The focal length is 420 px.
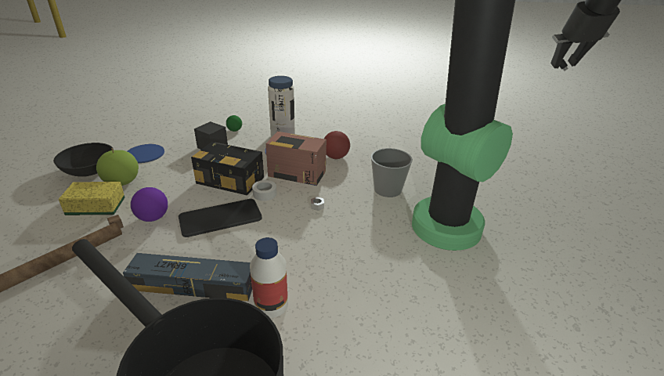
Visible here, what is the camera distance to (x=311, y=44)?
6.125ft

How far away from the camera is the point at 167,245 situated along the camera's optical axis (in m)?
0.732

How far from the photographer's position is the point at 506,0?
52.1 cm

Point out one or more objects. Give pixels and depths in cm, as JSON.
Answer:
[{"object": "coaster", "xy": [146, 153], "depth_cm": 99.7}, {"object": "bowl", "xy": [81, 158], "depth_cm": 95.0}, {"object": "block", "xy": [210, 134], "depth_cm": 98.2}, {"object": "box", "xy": [296, 157], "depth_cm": 87.9}]

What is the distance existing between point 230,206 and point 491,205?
1.728ft

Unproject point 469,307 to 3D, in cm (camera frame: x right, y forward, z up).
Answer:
(20.8, 63.3, -18.1)

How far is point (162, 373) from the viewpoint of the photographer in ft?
1.701

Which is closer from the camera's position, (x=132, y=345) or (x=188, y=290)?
(x=132, y=345)

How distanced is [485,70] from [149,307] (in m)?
0.529

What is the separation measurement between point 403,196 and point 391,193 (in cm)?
3.0

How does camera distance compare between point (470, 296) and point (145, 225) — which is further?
point (145, 225)

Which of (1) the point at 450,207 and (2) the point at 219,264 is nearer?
(2) the point at 219,264

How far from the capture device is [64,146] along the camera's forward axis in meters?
1.024

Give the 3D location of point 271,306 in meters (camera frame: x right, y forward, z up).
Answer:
(-0.086, 0.595, -0.169)

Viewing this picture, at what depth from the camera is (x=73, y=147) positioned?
0.942 m

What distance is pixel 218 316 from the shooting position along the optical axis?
0.527 meters

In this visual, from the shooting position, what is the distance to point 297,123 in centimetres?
116.7

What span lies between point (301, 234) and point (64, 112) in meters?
0.874
